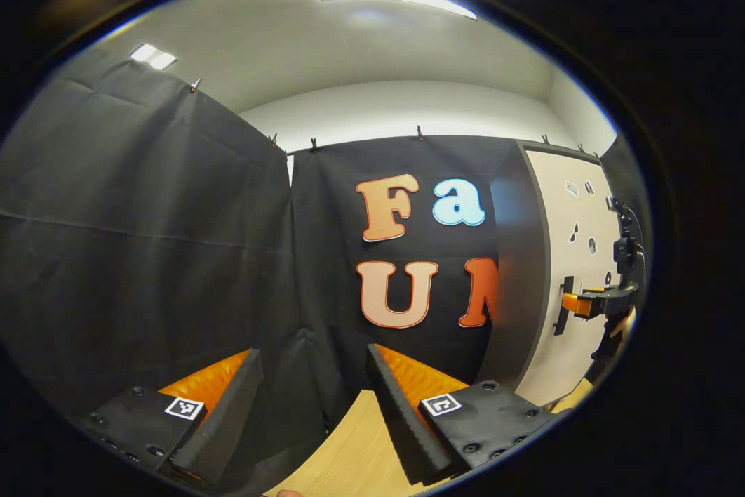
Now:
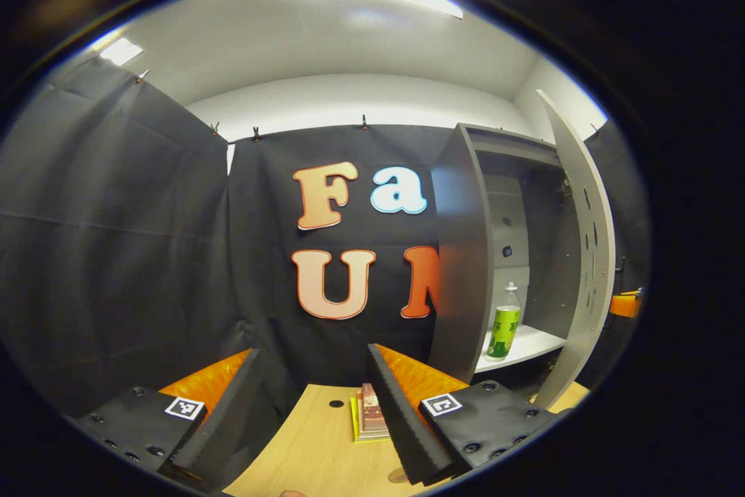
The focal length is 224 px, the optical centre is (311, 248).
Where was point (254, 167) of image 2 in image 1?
[315, 179]
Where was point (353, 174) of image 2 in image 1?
[414, 186]
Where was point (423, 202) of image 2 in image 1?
[482, 214]
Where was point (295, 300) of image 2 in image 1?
[358, 310]
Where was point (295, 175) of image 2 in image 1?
[358, 188]
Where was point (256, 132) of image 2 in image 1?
[314, 143]
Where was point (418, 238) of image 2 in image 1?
[478, 250]
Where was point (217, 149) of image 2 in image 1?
[278, 160]
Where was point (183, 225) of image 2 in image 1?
[252, 236]
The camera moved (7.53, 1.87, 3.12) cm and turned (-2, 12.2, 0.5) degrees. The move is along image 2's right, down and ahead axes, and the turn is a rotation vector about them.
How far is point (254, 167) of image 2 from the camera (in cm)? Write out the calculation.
Match in image 1: (315, 179)
Lens distortion: too large to triangulate
Depth ≈ 105.4 cm
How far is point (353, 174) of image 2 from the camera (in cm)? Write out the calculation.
Match in image 1: (414, 186)
Lens distortion: too large to triangulate
Depth ≈ 92.9 cm
